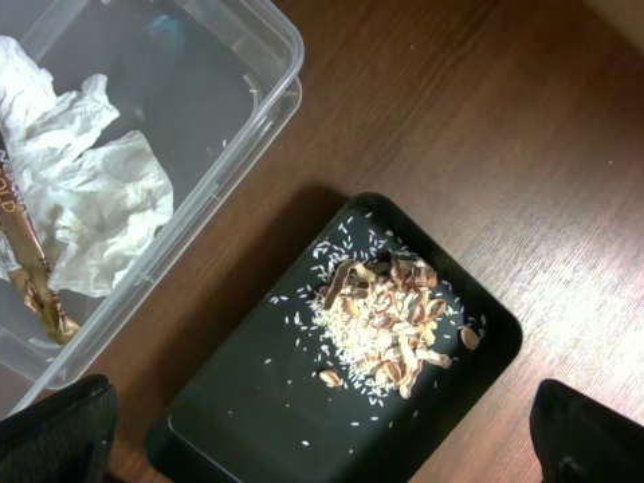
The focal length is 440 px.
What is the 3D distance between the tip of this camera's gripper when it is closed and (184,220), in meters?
0.230

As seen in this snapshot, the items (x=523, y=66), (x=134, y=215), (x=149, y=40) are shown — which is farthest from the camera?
(x=523, y=66)

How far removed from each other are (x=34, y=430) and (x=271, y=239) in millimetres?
299

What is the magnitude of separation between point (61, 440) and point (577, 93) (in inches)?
17.79

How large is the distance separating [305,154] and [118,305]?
0.190 metres

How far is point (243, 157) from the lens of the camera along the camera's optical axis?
13.69 inches

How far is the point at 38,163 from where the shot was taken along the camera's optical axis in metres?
0.313

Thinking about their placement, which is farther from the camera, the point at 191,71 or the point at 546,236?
the point at 546,236

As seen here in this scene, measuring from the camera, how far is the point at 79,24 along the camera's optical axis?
1.127ft

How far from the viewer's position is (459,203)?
38.3 cm

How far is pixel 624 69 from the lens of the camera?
394mm

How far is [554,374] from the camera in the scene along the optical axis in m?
0.401

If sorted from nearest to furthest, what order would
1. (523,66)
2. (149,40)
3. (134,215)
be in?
1. (134,215)
2. (149,40)
3. (523,66)

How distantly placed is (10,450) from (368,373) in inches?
13.13

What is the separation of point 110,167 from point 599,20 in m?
0.439

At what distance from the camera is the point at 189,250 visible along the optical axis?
14.15 inches

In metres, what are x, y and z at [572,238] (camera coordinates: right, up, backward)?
(0.229, 0.003, -0.396)

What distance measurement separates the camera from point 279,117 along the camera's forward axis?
0.359m

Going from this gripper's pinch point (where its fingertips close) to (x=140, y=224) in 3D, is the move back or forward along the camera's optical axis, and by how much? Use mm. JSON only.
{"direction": "forward", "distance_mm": 222}

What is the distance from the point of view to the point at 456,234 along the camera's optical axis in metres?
0.384

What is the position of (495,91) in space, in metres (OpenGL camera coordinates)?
(0.153, 0.132, -0.382)

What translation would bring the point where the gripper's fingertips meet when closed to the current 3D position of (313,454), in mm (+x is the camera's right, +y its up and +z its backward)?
(-7, -150, -283)

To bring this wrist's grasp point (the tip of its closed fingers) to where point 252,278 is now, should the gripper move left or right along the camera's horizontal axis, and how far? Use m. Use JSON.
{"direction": "left", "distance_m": 0.058}

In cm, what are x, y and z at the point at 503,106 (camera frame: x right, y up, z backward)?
(16.1, 11.9, -38.3)

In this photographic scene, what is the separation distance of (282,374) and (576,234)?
293 mm

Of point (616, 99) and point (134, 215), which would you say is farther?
point (616, 99)

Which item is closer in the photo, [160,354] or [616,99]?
[160,354]
